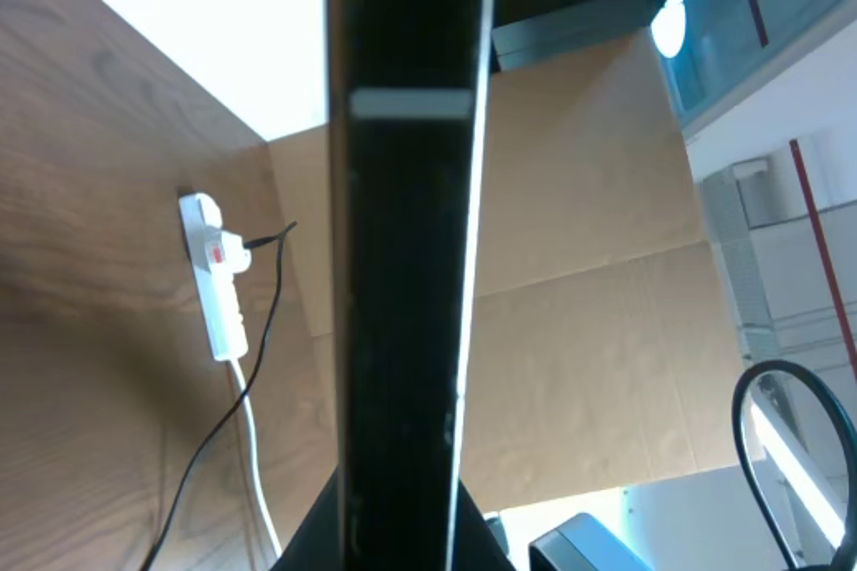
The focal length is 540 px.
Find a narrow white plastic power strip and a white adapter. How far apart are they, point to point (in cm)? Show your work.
Narrow white plastic power strip: pixel (234, 363), depth ≈ 67.6 cm
White adapter: pixel (219, 255), depth ≈ 63.0 cm
Gap in the image plane ≈ 13.2 cm
Depth gap = 67.6 - 63.0 = 4.6 cm
Distance = √(gap in the image plane² + depth gap²) = √(13.2² + 4.6²) = 14.0 cm
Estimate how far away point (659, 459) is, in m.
0.94
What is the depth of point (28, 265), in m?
0.39
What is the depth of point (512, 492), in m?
0.99
